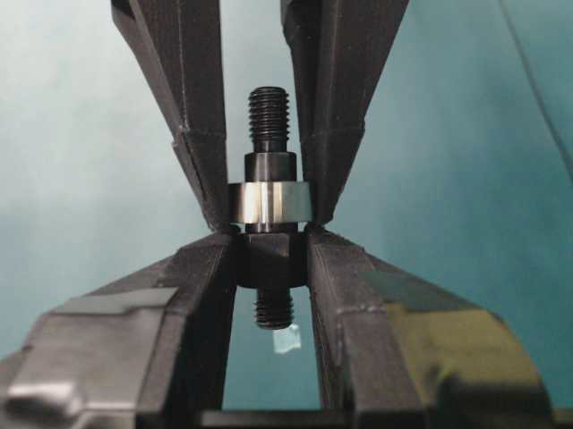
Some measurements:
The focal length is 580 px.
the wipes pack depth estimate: No wipes pack in this image
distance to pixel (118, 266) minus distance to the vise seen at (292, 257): Not in this picture
shaft in frame: Yes
